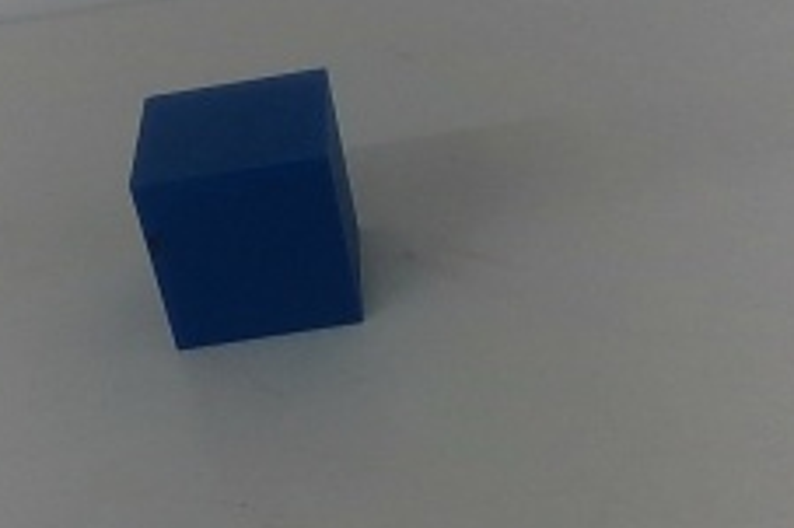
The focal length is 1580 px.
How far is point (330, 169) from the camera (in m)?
0.393
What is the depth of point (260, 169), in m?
0.392
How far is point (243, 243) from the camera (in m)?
0.404
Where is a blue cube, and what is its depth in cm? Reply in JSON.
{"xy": [250, 204], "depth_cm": 39.8}
